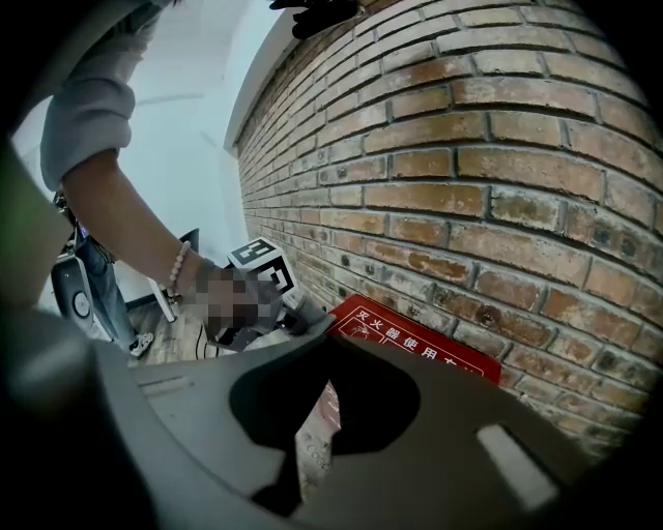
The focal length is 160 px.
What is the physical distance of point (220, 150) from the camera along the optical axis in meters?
1.17

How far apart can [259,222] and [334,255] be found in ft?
2.69

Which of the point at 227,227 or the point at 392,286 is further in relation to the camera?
the point at 227,227

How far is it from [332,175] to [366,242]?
20.8 cm

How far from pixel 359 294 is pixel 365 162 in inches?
13.44

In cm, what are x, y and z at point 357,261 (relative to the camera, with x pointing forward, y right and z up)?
(41.1, 6.7, 0.1)

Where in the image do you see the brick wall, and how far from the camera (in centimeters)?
(466, 187), 18.3 centimeters

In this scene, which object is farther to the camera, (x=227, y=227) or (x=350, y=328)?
(x=227, y=227)

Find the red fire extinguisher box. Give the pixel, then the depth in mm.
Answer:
(420, 349), 237 mm

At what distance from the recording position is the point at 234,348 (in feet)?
0.63

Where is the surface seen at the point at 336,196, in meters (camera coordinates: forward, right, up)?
(0.406, 0.009, 0.178)

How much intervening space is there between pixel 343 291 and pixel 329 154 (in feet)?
1.34

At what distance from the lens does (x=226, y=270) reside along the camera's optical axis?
0.19 m

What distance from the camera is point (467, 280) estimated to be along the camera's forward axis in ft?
0.71

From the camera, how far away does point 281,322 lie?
241mm

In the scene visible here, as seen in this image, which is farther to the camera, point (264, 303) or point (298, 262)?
point (298, 262)

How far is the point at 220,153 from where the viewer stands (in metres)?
1.18

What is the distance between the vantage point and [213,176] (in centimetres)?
121.9

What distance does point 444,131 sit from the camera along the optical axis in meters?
0.17
